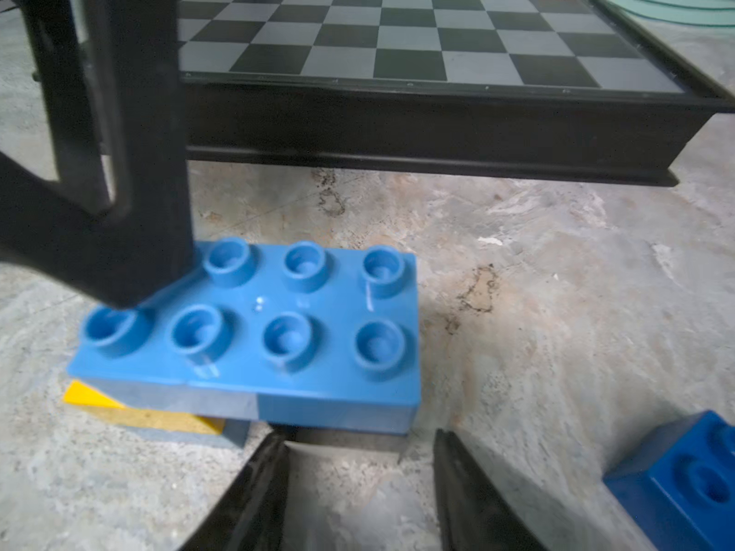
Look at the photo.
the spot at (525, 343) vs the spot at (513, 146) farther	spot at (513, 146)
the spot at (102, 535) depth estimate (cm)	8.1
which farther the spot at (315, 117) vs the spot at (444, 297)	spot at (315, 117)
